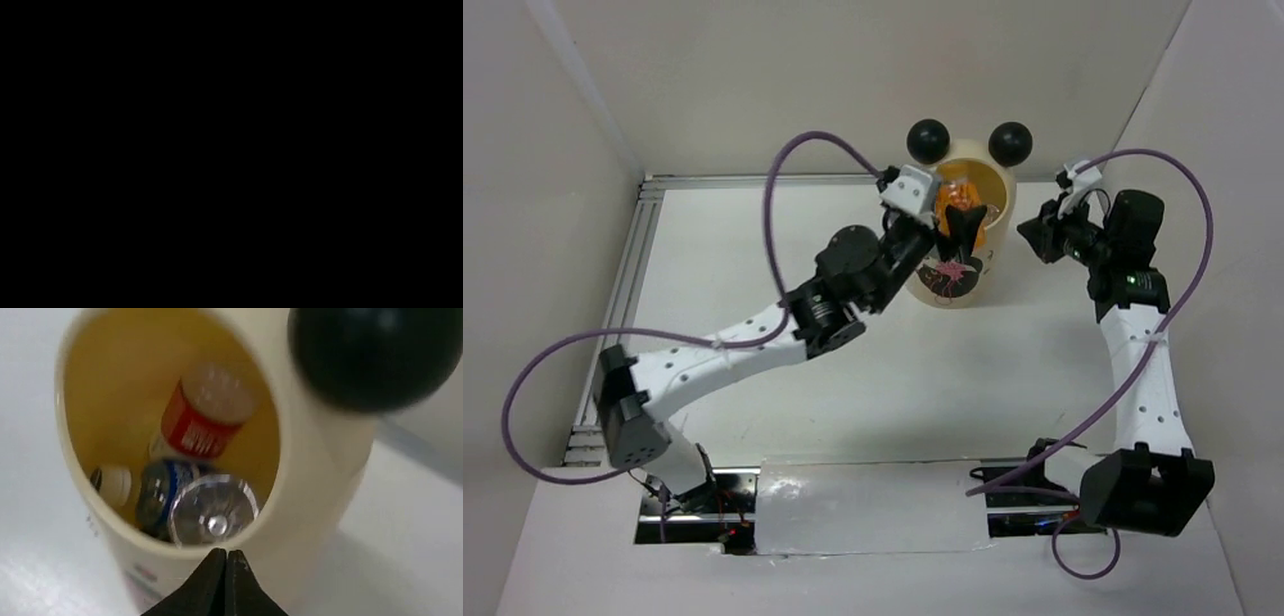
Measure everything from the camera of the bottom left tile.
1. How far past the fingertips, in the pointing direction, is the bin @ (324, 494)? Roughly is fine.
About 3 in along the axis.
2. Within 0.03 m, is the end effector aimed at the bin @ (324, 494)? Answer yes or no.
no
